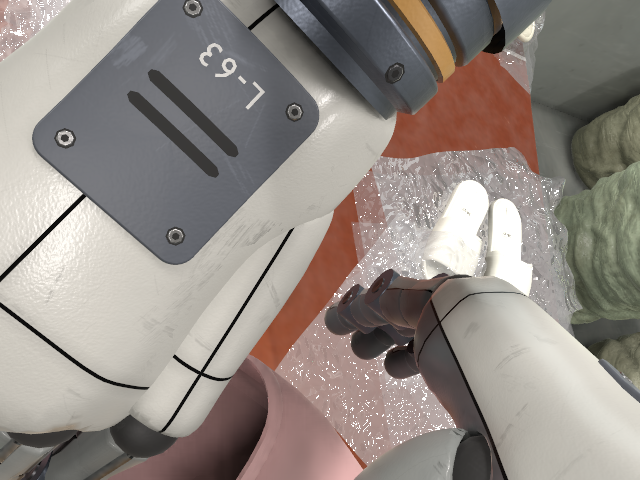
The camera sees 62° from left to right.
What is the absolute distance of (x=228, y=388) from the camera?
225 mm

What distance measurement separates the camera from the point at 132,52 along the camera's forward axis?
9.0 centimetres

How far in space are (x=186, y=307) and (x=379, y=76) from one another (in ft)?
0.184

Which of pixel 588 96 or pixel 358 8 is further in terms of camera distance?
pixel 588 96

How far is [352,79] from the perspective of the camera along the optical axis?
9.6 centimetres

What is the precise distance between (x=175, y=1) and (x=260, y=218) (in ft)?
0.133

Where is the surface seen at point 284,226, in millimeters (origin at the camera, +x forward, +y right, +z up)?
(108, -7, 3)

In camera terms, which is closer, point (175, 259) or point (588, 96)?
point (175, 259)

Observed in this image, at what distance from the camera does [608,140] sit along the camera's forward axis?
2.076m

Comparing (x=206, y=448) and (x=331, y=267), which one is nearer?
(x=206, y=448)

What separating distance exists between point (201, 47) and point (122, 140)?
2.1 centimetres

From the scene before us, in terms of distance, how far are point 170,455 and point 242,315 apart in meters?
0.123

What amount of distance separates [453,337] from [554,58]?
2.121 meters

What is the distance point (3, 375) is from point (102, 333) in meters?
0.018

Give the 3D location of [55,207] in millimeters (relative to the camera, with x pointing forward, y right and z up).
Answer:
(90, -45, 6)

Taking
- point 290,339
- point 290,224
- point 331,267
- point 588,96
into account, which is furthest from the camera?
point 588,96

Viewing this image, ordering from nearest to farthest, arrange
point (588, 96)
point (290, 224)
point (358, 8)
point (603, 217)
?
point (358, 8)
point (290, 224)
point (603, 217)
point (588, 96)

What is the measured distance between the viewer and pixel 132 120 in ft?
0.298

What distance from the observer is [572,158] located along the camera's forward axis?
226.2 cm

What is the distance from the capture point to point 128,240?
0.093 metres

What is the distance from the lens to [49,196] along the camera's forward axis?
0.090 metres

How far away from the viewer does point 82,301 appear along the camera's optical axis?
0.092 metres

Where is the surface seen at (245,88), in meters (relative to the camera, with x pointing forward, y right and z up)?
(0.093, -0.013, 0.027)
